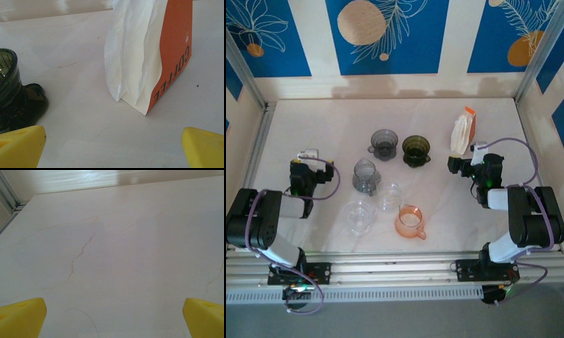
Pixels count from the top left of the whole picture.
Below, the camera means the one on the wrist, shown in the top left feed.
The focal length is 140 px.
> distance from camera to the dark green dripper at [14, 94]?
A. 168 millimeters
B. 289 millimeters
A. 168 millimeters
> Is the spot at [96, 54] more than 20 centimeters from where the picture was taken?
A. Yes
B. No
A. Yes
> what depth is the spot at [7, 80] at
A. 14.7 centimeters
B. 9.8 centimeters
A. 14.7 centimeters
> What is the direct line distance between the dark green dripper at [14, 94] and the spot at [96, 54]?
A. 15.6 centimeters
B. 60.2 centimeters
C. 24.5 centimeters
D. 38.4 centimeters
A. 15.6 centimeters
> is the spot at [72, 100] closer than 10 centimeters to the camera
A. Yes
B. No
B. No
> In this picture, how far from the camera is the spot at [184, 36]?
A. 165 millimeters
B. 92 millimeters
A. 165 millimeters
